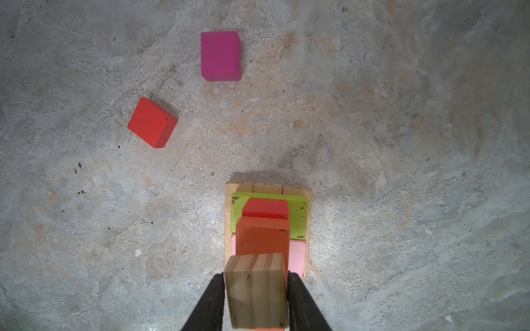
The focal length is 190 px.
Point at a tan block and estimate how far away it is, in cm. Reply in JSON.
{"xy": [256, 288], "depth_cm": 8.7}
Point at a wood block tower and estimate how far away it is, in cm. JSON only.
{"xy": [298, 218], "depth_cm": 14.2}
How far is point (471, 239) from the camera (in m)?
0.16
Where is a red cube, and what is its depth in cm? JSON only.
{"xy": [152, 123], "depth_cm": 16.2}
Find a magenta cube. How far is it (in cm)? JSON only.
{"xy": [220, 55], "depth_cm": 14.7}
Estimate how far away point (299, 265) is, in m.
0.15
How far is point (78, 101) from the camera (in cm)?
18.4
